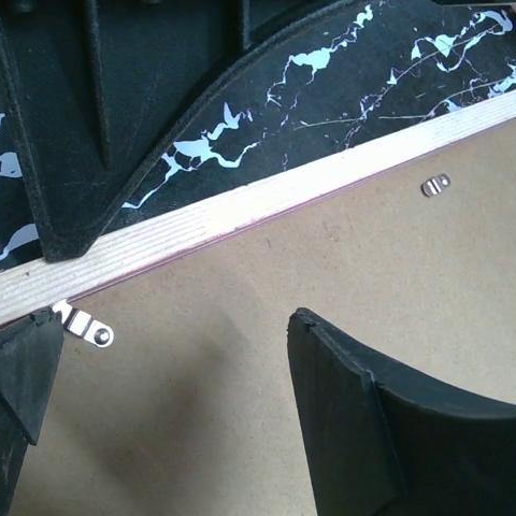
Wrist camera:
fingertip-to-small shiny metal pin near (435, 185) lateral offset = 132 millimetres to the right
gripper approach offset of the small shiny metal pin near (435, 185) = 98 millimetres
sideways alignment to the metal clip near (77, 321) = 31 millimetres to the left
